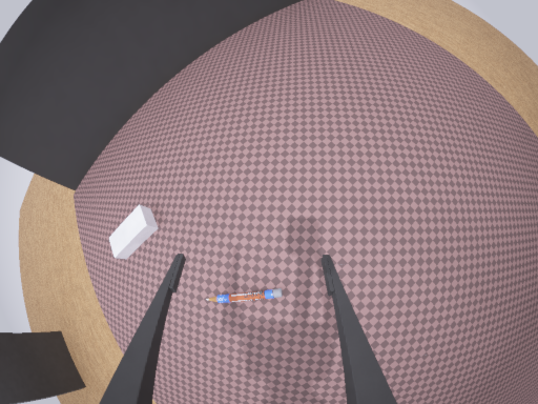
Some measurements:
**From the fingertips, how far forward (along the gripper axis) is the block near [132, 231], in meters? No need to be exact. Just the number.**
0.11

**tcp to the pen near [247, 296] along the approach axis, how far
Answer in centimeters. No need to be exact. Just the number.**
4

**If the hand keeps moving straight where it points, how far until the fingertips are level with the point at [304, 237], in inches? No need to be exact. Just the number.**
4

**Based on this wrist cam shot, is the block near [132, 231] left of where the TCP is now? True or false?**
True

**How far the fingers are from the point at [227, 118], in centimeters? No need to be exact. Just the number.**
27

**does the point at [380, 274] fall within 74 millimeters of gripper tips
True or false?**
False

